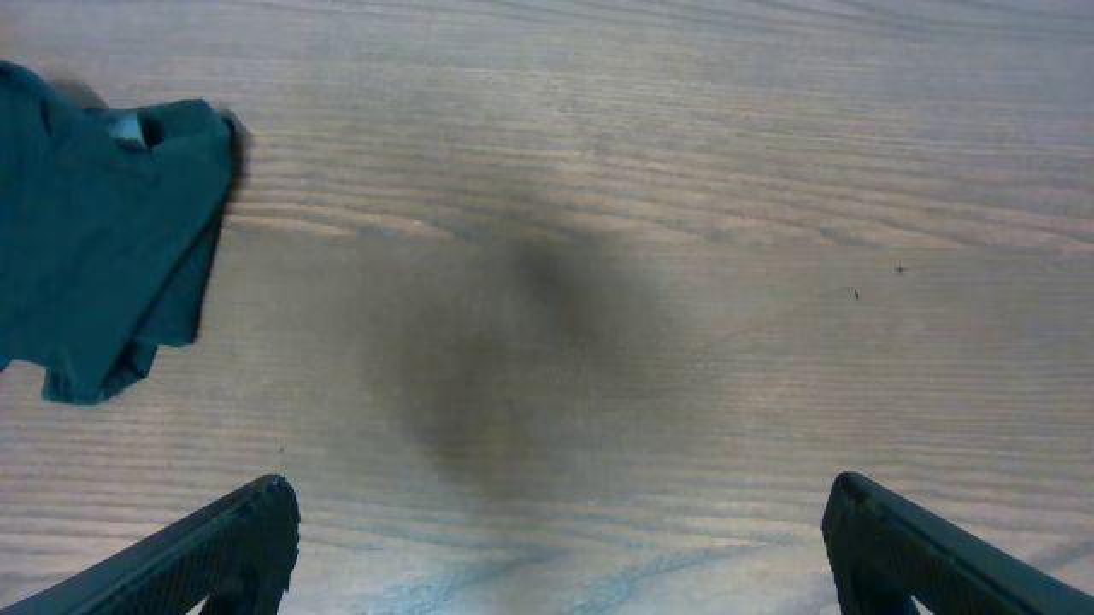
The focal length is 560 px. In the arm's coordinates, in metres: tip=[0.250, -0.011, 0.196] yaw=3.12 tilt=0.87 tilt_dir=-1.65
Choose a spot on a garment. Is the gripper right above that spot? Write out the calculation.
Garment: at (115, 176)
Spot straight below the gripper: (520, 535)
Offset right in the picture ~ -0.241 m
Offset up in the picture ~ 0.190 m
Picture right, in the arm's axes = (cos(yaw), sin(yaw)) = (cos(3.12), sin(3.12)) = (-1.000, 0.022)
Picture up, in the arm's axes = (-sin(yaw), cos(yaw)) = (-0.022, -1.000)
Move = offset right * picture right + offset up * picture up = -0.241 * (-1.000, 0.022) + 0.190 * (-0.022, -1.000) = (0.237, -0.195) m
Target = tip + move = (0.250, -0.011) + (0.237, -0.195) = (0.487, -0.206) m
Distance to move = sqrt(0.237**2 + (-0.195)**2) = 0.307 m
Lined up (within 0.02 m)? 0.307 >= 0.02, so no
